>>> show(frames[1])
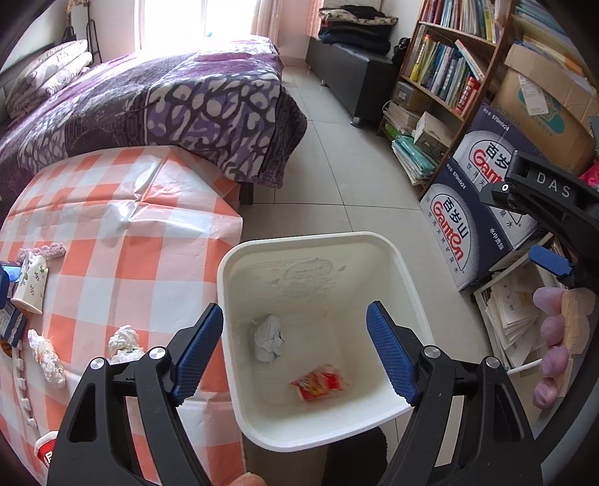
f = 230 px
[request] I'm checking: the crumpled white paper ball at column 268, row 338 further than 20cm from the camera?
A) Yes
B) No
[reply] A) Yes
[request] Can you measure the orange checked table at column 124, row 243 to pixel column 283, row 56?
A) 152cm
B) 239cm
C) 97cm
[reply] B) 239cm
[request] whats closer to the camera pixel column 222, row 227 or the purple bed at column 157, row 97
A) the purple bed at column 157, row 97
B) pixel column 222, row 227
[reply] B) pixel column 222, row 227
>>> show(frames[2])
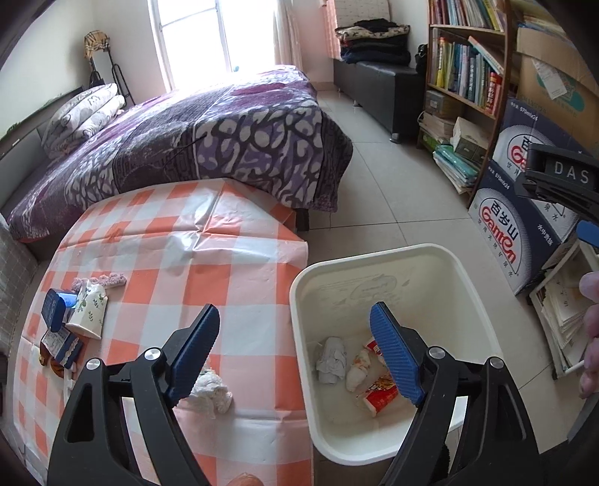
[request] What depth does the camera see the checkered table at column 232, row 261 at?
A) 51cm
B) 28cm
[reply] B) 28cm
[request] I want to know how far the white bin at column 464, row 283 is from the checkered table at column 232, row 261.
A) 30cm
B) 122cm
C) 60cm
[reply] A) 30cm
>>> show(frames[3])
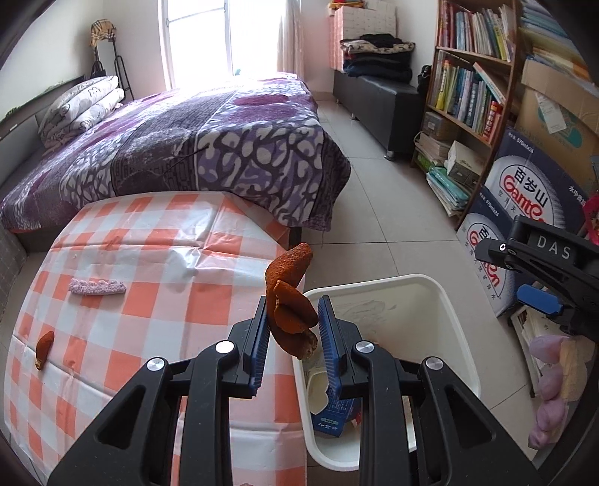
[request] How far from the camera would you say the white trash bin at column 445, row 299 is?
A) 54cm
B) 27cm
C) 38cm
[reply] B) 27cm
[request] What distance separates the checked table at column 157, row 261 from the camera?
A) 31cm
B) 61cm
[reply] A) 31cm
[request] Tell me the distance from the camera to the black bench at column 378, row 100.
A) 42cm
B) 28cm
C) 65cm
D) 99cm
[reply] D) 99cm
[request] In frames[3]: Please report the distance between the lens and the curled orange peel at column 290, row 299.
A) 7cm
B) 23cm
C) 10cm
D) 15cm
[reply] C) 10cm
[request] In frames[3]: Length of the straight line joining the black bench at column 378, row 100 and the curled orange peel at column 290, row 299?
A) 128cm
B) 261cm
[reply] A) 128cm
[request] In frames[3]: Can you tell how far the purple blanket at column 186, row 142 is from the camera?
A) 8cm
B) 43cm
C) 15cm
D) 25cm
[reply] B) 43cm
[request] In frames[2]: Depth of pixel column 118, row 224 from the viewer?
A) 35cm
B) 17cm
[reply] A) 35cm
